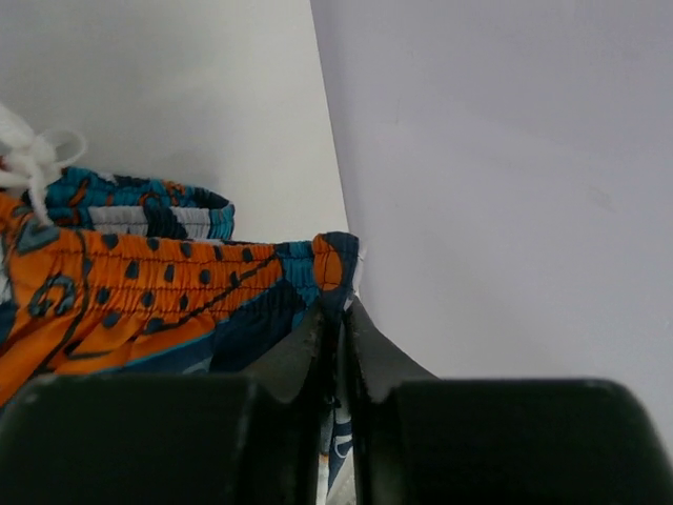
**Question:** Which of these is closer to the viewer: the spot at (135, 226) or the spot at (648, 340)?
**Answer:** Closer: the spot at (135, 226)

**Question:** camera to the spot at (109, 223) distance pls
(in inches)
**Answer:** Close to 6.5 inches.

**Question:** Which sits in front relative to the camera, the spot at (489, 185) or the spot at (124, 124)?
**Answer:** The spot at (124, 124) sits closer.

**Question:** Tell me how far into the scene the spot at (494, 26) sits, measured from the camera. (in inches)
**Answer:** The camera is 7.3 inches from the spot at (494, 26).

